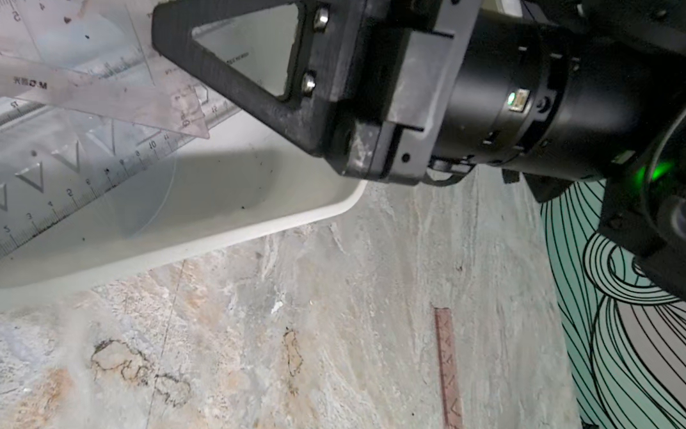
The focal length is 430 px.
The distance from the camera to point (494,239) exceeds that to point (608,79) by 35.3 centimeters.
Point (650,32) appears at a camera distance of 18.4 centimeters.
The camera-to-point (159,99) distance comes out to 21.8 centimeters.
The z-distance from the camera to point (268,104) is 17.8 centimeters.
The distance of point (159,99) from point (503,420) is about 45.6 centimeters.
